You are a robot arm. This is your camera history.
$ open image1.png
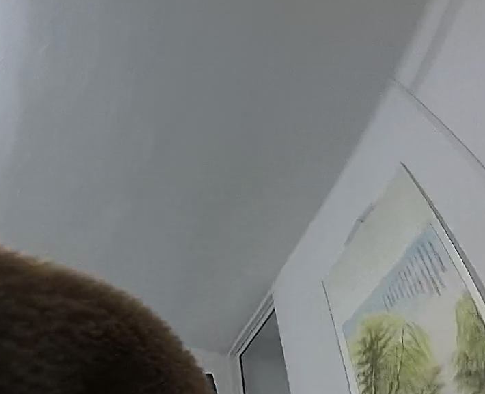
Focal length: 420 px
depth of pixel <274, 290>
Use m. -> 2.66
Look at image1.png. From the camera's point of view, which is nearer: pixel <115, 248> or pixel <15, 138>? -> pixel <15, 138>
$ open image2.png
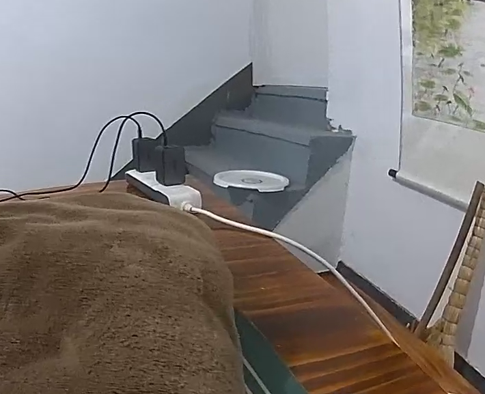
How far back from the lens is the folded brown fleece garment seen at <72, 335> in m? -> 0.20
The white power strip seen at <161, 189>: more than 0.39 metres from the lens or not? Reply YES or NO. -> YES.
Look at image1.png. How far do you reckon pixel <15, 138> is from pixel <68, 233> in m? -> 0.64
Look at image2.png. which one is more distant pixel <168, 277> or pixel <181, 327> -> pixel <168, 277>
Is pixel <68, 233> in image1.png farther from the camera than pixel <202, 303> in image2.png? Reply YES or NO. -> YES.
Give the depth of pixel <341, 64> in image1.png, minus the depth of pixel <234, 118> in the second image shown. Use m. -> -0.36
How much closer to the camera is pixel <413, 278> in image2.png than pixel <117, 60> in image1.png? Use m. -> 0.33
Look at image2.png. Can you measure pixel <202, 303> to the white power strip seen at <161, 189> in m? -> 0.48
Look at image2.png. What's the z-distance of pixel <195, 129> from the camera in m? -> 2.38
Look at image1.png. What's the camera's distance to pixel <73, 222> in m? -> 2.16
